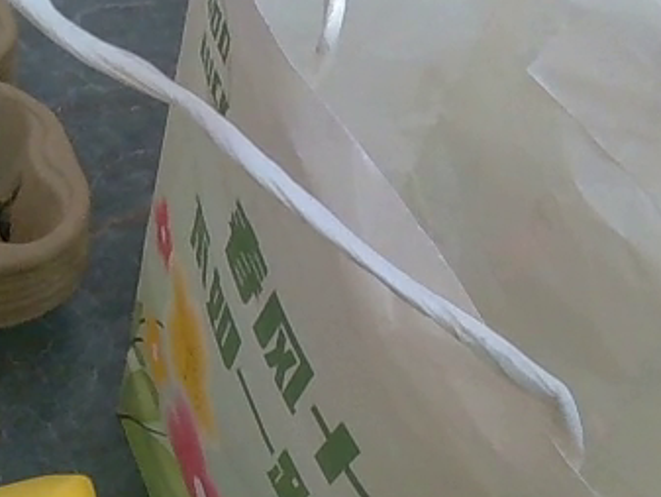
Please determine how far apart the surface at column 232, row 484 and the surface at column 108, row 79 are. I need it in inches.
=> About 13.7 in, straight-line.
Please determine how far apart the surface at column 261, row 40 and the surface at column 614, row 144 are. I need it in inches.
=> About 5.5 in, straight-line.
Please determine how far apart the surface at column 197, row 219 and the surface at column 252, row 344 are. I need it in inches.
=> About 1.4 in, straight-line.
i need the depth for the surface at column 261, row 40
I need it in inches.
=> About 5.3 in.
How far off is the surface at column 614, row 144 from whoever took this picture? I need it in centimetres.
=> The depth is 23.2 cm.
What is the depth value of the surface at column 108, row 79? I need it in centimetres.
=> Roughly 49.1 cm from the viewpoint.
